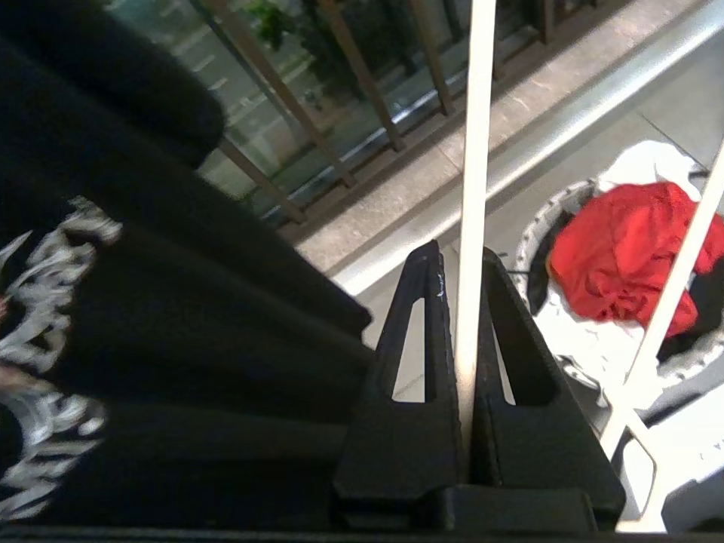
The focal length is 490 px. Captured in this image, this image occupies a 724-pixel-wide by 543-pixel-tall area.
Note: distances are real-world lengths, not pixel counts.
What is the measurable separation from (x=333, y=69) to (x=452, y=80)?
28.4 cm

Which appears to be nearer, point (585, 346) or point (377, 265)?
point (585, 346)

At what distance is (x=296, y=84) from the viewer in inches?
32.21

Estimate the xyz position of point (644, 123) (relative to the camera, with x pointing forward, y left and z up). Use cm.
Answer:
(117.0, -70.4, 37.0)

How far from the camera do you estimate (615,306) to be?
71.8cm

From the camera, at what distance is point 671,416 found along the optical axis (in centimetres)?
75.3

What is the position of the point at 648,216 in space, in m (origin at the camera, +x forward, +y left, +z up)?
(0.700, -0.429, 0.083)

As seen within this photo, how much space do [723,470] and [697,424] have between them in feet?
0.246

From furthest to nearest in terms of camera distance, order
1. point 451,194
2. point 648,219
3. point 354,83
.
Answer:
point 451,194 → point 354,83 → point 648,219

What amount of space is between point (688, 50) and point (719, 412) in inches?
34.25

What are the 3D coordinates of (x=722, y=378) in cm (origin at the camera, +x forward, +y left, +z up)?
(93.7, -73.7, -22.0)

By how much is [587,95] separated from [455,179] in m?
0.394

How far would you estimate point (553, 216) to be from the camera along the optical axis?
872mm

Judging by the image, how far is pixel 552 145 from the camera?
1154mm

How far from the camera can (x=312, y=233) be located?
107.1cm

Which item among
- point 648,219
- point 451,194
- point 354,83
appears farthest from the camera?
point 451,194

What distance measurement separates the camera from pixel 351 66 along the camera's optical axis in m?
0.813

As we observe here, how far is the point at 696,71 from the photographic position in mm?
1159

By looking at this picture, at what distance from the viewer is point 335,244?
1.054 metres

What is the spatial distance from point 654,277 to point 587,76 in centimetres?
50.7

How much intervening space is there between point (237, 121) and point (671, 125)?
101.6 centimetres

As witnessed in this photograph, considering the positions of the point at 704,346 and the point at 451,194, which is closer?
the point at 704,346

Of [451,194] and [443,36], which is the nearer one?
[443,36]
